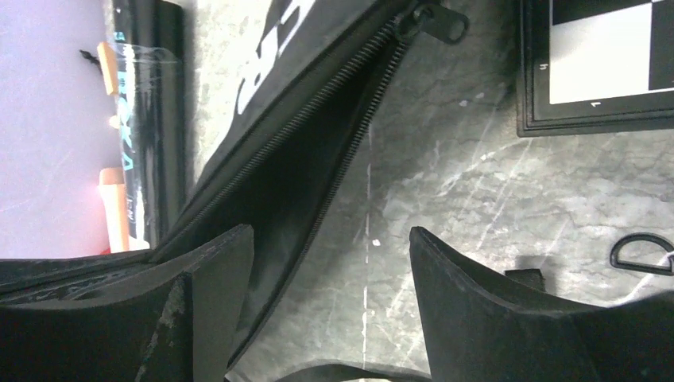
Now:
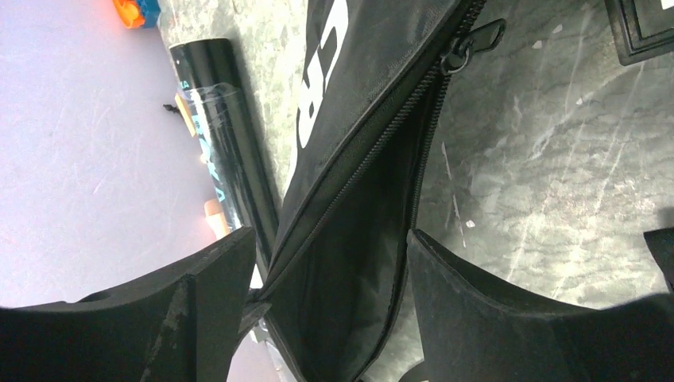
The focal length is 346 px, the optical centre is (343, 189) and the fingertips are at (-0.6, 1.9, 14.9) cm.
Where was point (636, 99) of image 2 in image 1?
[521, 165]
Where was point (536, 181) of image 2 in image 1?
[438, 215]
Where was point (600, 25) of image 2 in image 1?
[509, 102]
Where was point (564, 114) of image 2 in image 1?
[471, 164]
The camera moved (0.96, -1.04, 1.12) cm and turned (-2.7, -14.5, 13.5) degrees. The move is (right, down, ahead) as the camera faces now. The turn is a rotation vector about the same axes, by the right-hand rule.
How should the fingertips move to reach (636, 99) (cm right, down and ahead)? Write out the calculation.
Match in image 1: (521, 165)
Lens distortion: small, but the parallax is too slight for a reliable depth
Depth by eye ~ 15.4 cm
Right of the camera ~ 13.2 cm
Down from the camera ~ -4.1 cm
Offset = (right, down, depth) - fingertips = (13.2, -4.1, 15.4) - (-0.6, 1.9, 14.9) = (13.8, -6.0, 0.5) cm
Between the fingers? no
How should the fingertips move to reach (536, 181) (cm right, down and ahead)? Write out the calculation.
Match in image 1: (438, 215)
Lens distortion: small
Without the rotation = (438, 215) rotated by (2.7, 14.5, -13.5) degrees = (543, 164)
Parallax in y = 164 - 181 = -17 px
Pixels from centre = 164 - 189 = -25 px
Depth = (focal length * move down - pixels from centre * move ahead) / parallax = (346 * (-1.04) - (-25) * 1.12) / (-17) = (-359.84 - (-28)) / (-17) = -331.84 / (-17) = 19.5 cm
Right of the camera = (x - centre x) * depth / focal length = (536 - 343) * 19.5 / 346 = 10.9 cm
Down from the camera = (y - centre y) * depth / focal length = (181 - 189) * 19.5 / 346 = -0.5 cm
Offset = (right, down, depth) - fingertips = (10.9, -0.5, 19.5) - (-0.6, 1.9, 14.9) = (11.5, -2.4, 4.6) cm
Between the fingers? no
